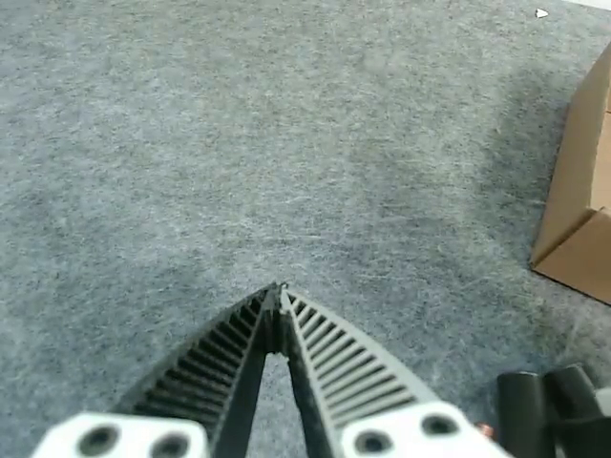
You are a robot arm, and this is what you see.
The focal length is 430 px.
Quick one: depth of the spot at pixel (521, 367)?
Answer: 189 mm.
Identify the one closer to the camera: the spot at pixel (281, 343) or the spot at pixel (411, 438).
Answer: The spot at pixel (411, 438).
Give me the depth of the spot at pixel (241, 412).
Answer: 93 mm.
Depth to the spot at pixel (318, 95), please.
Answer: 281 mm.
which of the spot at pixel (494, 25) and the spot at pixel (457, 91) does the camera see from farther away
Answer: The spot at pixel (494, 25).
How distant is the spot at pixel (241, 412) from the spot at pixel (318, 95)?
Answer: 228 mm.
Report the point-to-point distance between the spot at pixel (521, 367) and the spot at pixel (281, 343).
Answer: 126 mm.
